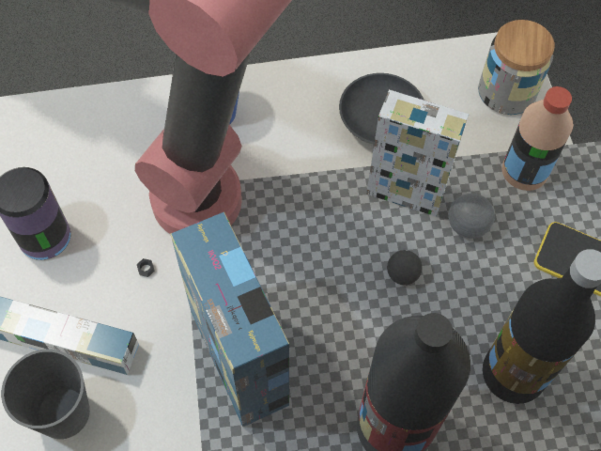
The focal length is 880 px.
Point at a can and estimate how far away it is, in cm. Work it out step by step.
Location: (33, 213)
Edge pixels: (6, 226), (56, 201)
Size in the image = sqrt((56 - 6)**2 + (226 - 201)**2) = 56 px
True size ~ 6.4 cm
Distance from the camera = focal length * true size / size in the image = 880 * 6.4 / 56 = 100.6 cm
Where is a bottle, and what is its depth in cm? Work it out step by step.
Location: (539, 140)
Edge pixels: (517, 126), (562, 149)
Size in the image = sqrt((562 - 517)**2 + (149 - 126)**2) = 51 px
True size ~ 6.0 cm
Distance from the camera = focal length * true size / size in the image = 880 * 6.0 / 51 = 103.5 cm
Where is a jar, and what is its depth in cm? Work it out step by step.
Location: (516, 67)
Edge pixels: (497, 111), (534, 22)
Size in the image = sqrt((534 - 497)**2 + (111 - 22)**2) = 96 px
True size ~ 12.6 cm
Distance from the camera = focal length * true size / size in the image = 880 * 12.6 / 96 = 115.5 cm
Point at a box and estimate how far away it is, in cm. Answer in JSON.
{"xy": [234, 318], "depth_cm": 84.2}
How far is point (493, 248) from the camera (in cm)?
111.3
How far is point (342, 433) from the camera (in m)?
1.003
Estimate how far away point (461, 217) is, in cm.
107.9
